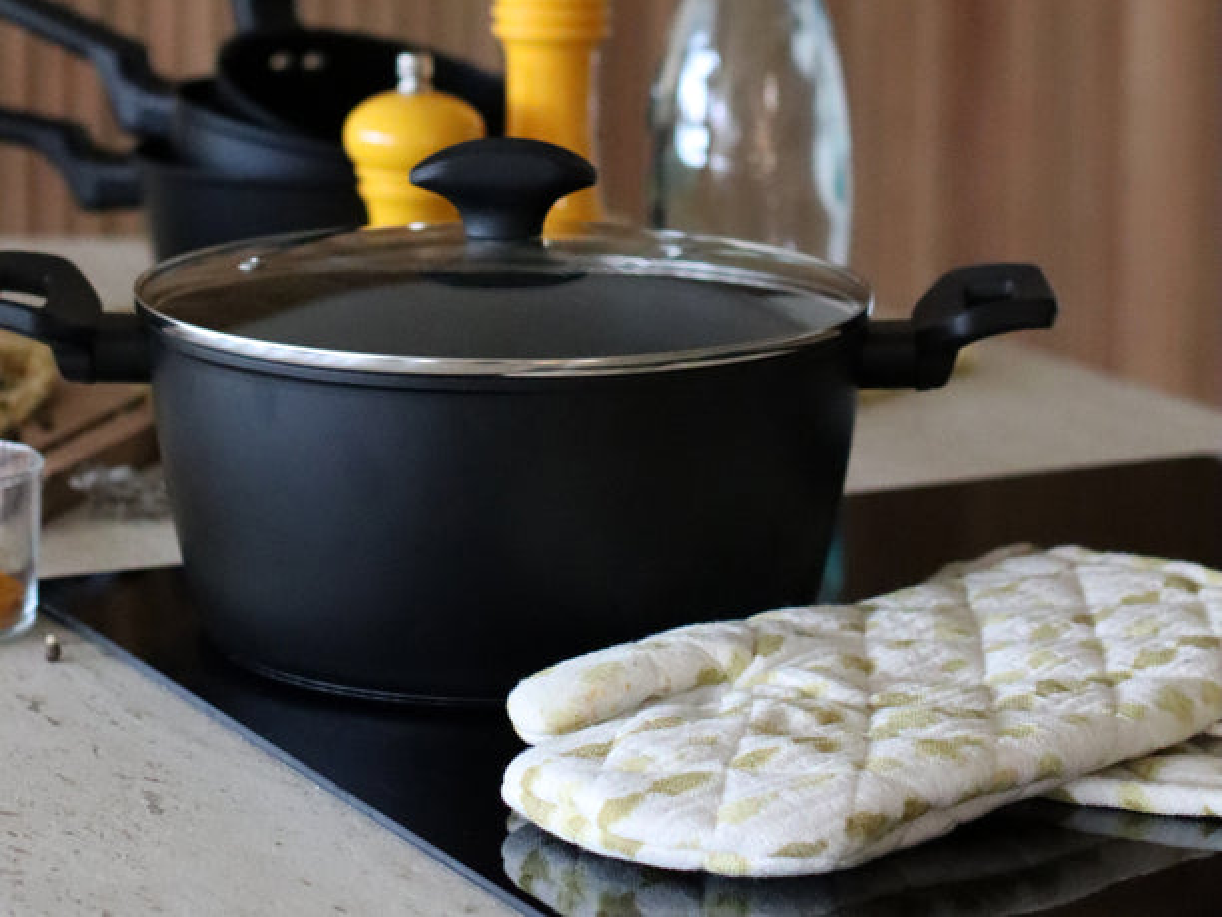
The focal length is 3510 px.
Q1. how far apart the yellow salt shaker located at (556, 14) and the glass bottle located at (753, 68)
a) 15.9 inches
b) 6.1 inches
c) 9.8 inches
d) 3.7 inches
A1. b

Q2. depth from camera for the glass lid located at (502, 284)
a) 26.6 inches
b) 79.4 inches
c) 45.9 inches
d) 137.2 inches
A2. c

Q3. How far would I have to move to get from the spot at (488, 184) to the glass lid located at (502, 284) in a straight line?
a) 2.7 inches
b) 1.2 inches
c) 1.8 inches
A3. c

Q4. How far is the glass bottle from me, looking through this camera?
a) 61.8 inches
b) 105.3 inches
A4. a

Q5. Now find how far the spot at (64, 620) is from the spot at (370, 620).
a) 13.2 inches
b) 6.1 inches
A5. b

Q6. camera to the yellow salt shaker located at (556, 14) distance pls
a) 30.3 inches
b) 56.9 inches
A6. b

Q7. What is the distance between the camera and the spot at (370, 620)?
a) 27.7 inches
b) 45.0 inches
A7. b

